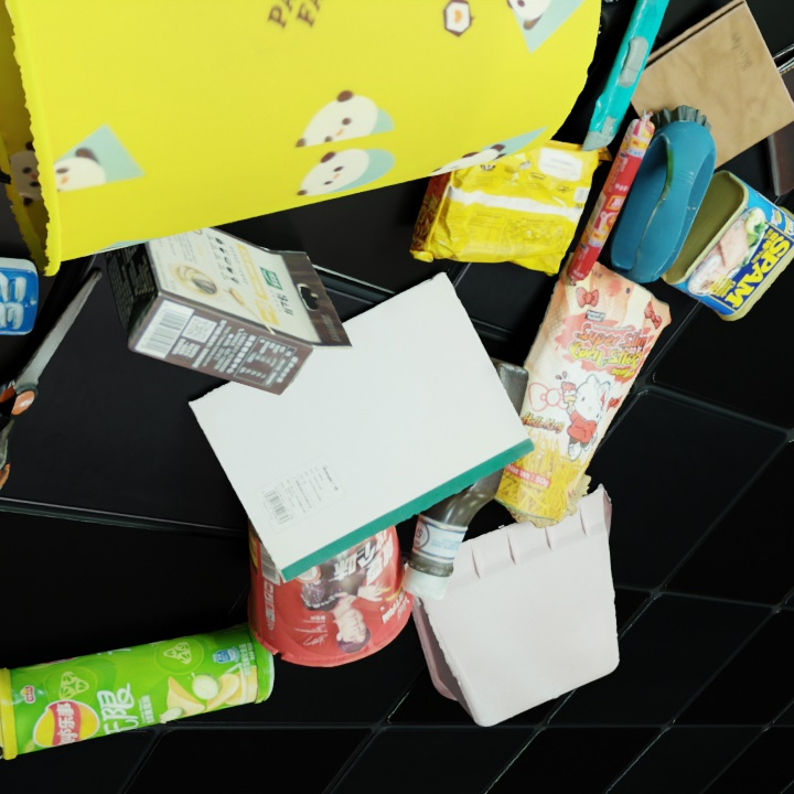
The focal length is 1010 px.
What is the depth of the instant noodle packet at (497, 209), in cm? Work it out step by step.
Edges: (410, 252), (607, 155)
Physical span ≈ 15.4 cm
Span in the image = √((607 - 410)² + (252 - 155)²) = 220 px
Depth = focal length · physical span / span in the image = 1010 · 15.4 / 220 = 70.7 cm
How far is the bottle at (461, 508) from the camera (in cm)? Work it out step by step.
Edges: (522, 368), (413, 596)
Physical span ≈ 20.0 cm
Span in the image = √((522 - 413)² + (596 - 368)²) = 253 px
Depth = focal length · physical span / span in the image = 1010 · 20.0 / 253 = 79.8 cm
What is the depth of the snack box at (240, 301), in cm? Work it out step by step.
Edges: (103, 270), (347, 336)
Physical span ≈ 15.6 cm
Span in the image = √((347 - 103)² + (336 - 270)²) = 253 px
Depth = focal length · physical span / span in the image = 1010 · 15.6 / 253 = 62.3 cm
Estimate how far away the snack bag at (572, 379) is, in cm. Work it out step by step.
Edges: (631, 280), (513, 516)
Physical span ≈ 21.8 cm
Span in the image = √((631 - 513)² + (516 - 280)²) = 264 px
Depth = focal length · physical span / span in the image = 1010 · 21.8 / 264 = 83.4 cm
